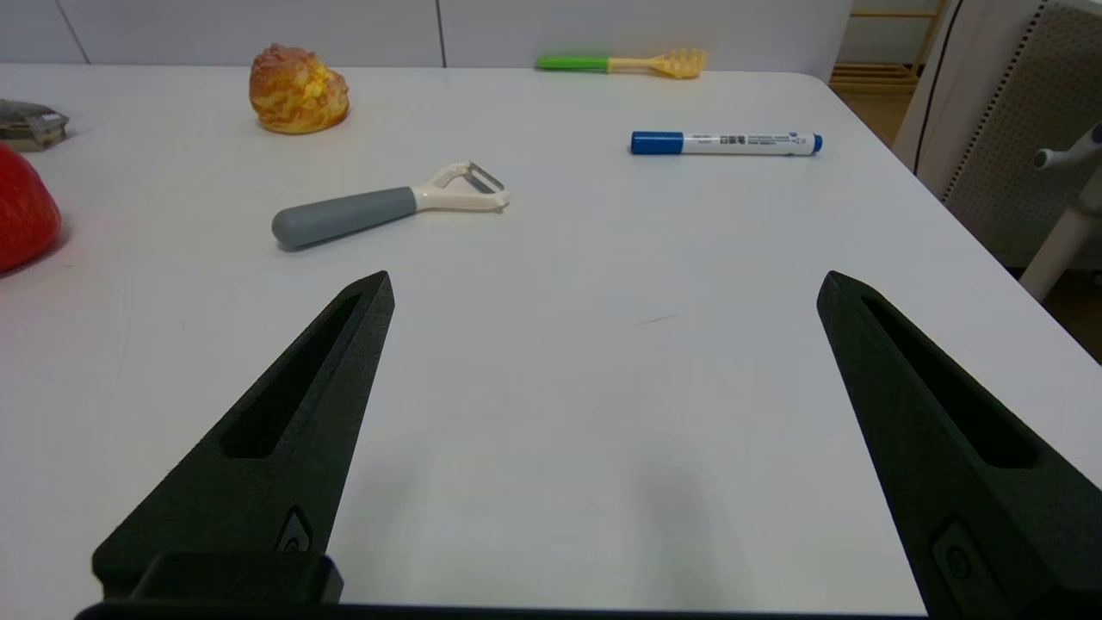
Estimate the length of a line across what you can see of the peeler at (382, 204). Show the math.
True span: about 14.5 cm
Edges: (272, 224), (500, 183)
Span in the image = sqrt((500 - 272)^2 + (224 - 183)^2) = 232 px
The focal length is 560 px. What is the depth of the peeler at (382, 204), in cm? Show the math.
Depth = focal length * true span / span in the image = 560 * 14.5 / 232 = 35.0 cm
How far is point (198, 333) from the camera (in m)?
0.283
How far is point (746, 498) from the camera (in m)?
0.216
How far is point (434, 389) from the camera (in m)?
0.255
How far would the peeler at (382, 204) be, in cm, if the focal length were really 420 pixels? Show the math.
Depth = focal length * true span / span in the image = 420 * 14.5 / 232 = 26.2 cm
